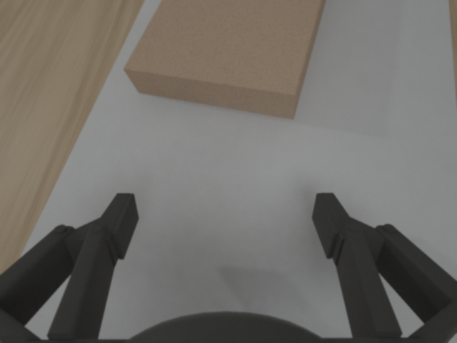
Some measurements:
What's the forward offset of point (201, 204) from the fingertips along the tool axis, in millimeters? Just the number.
23
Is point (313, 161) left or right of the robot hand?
right
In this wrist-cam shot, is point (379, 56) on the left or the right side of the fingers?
right
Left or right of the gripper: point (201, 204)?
left
